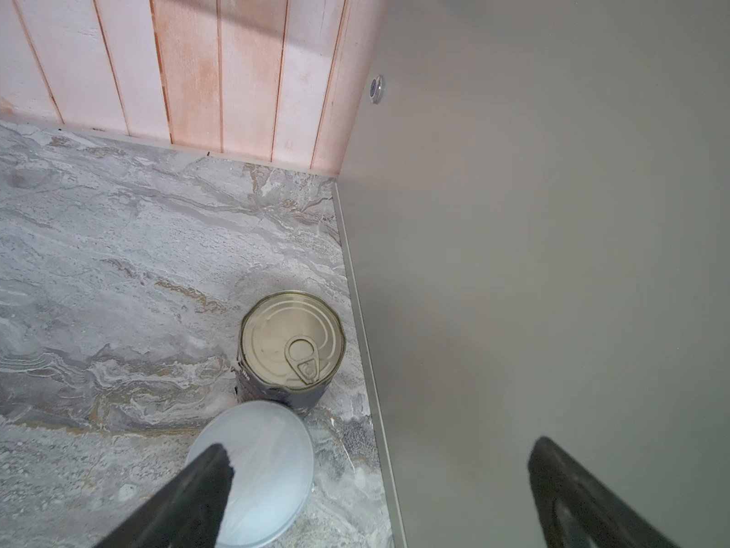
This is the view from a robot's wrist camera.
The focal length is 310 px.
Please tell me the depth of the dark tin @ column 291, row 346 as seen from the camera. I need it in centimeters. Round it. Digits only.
22
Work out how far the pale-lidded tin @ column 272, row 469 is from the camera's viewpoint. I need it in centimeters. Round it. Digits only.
19
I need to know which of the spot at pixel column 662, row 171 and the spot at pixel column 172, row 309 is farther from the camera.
spot at pixel column 172, row 309
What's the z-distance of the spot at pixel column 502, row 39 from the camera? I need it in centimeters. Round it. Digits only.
17
